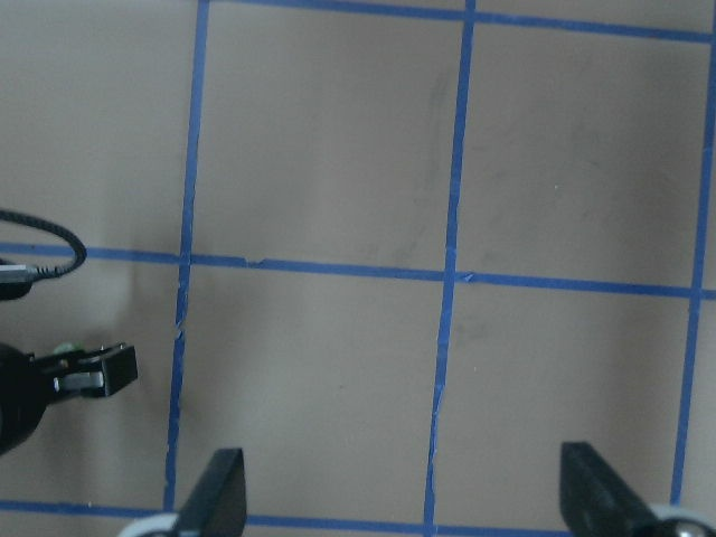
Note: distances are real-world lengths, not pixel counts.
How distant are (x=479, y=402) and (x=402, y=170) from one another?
0.227 meters

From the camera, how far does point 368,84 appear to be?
0.472 m

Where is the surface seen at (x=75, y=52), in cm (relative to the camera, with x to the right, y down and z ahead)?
(-25.4, -19.5, 46.2)

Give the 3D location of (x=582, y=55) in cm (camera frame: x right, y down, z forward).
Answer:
(20.5, -19.8, 47.7)

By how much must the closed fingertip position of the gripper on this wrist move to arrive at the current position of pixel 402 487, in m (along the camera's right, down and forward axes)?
(0.028, 0.146, 0.327)

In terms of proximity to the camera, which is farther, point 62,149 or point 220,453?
point 62,149

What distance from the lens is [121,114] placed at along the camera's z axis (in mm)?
466

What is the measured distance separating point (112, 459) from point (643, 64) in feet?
2.008

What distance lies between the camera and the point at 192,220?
47.2cm

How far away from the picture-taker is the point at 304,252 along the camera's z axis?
18.76 inches

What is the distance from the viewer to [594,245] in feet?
1.592

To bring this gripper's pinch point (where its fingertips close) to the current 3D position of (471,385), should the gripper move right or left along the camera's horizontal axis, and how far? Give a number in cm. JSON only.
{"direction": "right", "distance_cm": 9.3}

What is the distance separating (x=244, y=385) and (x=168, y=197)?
185 mm

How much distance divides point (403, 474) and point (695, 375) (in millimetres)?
293

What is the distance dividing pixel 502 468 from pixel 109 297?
39.8 cm

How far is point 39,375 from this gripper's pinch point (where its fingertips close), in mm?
300

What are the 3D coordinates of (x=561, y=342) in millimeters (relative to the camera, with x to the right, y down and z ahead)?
(189, 68, 487)

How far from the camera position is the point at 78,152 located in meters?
0.466

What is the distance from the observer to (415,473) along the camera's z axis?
0.487 metres

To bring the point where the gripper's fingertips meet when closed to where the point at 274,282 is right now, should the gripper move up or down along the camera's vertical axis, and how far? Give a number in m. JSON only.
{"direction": "up", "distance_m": 0.047}

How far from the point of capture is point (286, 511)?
0.484 meters

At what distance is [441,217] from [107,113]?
0.315 metres

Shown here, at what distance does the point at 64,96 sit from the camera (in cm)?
46.4

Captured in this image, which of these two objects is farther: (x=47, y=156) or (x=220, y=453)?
(x=47, y=156)
